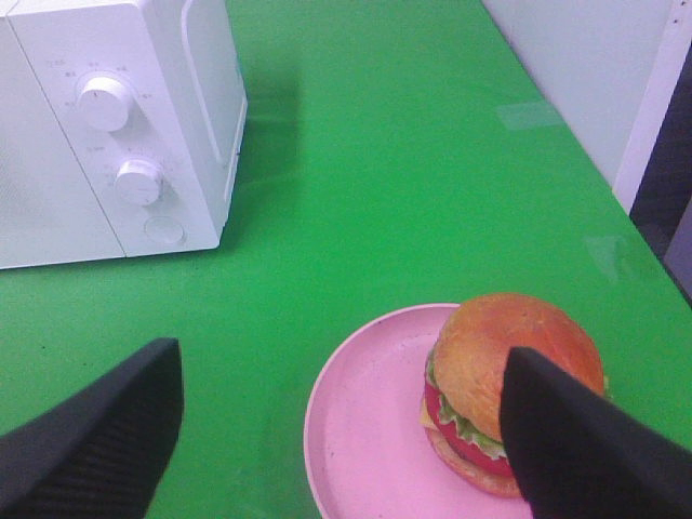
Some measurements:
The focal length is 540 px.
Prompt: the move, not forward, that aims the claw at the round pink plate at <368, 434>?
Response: Right 2.1 cm, then down 20.2 cm

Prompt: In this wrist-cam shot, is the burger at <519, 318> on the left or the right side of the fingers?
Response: Right

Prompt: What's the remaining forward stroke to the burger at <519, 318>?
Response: 18.8 cm

